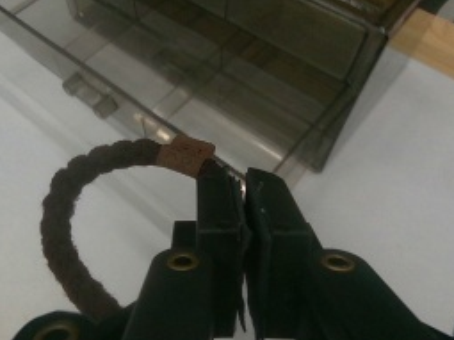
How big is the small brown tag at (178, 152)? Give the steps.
Actual size ≈ 1.1 cm
Opposite edges: (162, 147), (203, 160)
Apparent size = √((203 − 162)² + (160 − 147)²) = 43 px
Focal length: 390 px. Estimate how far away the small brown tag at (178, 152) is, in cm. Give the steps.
Depth = focal length × actual size ÷ apparent size = 390 × 1.1 ÷ 43 = 10.0 cm
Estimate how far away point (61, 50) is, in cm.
20.9
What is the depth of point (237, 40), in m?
0.211
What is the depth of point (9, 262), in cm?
21.1
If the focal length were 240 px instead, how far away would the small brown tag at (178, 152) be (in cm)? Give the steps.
Depth = focal length × actual size ÷ apparent size = 240 × 1.1 ÷ 43 = 6.1 cm
